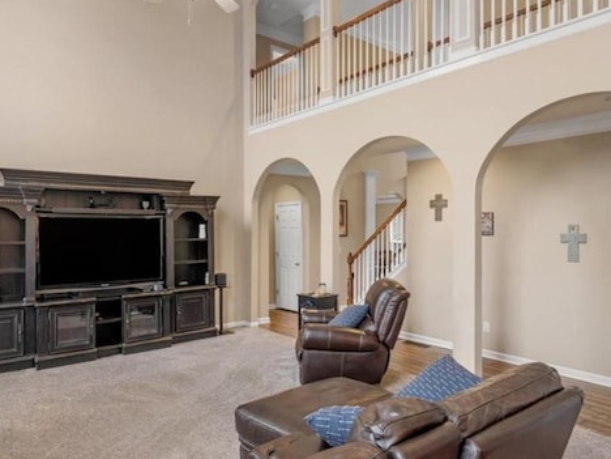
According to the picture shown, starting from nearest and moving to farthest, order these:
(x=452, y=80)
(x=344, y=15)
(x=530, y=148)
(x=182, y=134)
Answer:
(x=452, y=80) → (x=530, y=148) → (x=182, y=134) → (x=344, y=15)

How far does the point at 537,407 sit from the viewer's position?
181 cm

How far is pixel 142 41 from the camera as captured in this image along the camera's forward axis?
6.33m

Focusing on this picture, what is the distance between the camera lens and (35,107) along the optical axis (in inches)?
218

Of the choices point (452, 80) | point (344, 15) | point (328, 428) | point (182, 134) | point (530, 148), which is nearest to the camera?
point (328, 428)

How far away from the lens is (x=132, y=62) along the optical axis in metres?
6.25

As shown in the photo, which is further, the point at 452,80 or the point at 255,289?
the point at 255,289

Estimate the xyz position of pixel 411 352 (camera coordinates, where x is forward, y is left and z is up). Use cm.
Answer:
(566, -132, -151)

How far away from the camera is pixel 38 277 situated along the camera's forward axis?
5.23 m

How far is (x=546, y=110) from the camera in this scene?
144 inches

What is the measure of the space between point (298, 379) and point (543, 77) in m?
3.45

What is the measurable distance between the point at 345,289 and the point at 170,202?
9.25 ft

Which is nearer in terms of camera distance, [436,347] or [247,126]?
[436,347]

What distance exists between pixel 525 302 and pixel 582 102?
2308mm

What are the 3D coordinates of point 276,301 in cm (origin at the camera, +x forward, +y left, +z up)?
(900, 56, -139)

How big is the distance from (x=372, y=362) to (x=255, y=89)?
474 centimetres

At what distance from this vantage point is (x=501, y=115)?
3814 mm

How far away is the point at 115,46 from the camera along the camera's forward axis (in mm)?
6105

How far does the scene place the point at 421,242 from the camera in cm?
621

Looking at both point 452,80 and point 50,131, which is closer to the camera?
point 452,80

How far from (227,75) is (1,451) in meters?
5.61

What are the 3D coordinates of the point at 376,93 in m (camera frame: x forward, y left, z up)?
(4.98, -0.78, 1.48)

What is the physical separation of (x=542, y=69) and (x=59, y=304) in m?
5.26
